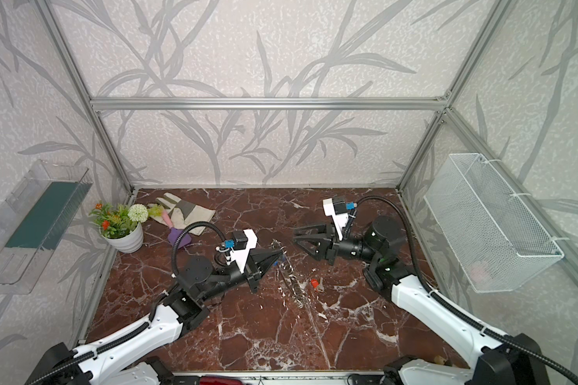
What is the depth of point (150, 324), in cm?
51.9
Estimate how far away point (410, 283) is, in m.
0.57
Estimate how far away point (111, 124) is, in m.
1.04
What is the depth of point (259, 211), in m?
1.17
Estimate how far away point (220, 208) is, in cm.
117.4
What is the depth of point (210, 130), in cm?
107.5
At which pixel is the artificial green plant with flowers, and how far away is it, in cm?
(117, 221), 88.4 cm
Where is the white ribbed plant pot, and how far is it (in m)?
(129, 243), 0.976 m
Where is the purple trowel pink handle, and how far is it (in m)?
(174, 233), 1.085 m
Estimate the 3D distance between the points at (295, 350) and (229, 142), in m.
0.77
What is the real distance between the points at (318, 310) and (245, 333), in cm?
23.7
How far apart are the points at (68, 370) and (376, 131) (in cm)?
113.0
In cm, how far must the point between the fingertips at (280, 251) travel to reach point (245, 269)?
10.1
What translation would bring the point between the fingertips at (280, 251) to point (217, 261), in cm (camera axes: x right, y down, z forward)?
-14.0, 1.6, -4.4
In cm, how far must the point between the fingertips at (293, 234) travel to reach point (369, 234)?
17.0
